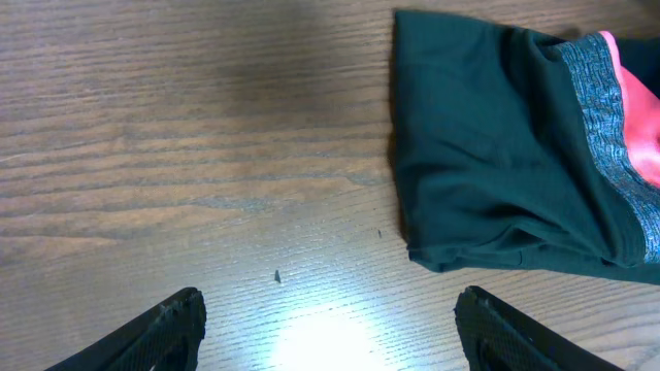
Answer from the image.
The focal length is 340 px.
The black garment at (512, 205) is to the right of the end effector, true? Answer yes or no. Yes
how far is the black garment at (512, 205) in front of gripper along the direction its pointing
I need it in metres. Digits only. 0.148
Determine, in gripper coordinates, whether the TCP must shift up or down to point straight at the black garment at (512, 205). down
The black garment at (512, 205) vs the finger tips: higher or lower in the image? Higher
